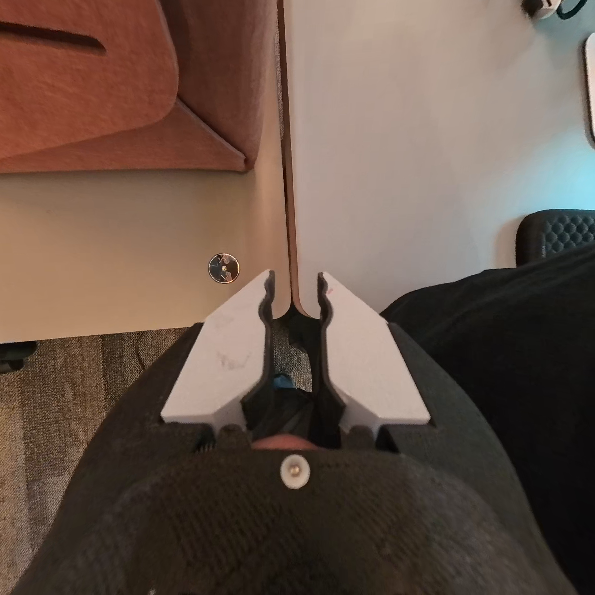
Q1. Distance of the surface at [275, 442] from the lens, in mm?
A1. It's about 117 mm away.

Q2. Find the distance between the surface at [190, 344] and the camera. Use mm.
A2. I'd say 85 mm.

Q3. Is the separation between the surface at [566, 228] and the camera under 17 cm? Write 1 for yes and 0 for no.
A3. 0

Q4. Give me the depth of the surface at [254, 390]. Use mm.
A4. Approximately 70 mm.

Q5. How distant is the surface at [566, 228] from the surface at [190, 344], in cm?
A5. About 47.2 cm, straight-line.

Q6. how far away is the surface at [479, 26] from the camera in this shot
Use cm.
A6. Close to 32.1 cm.

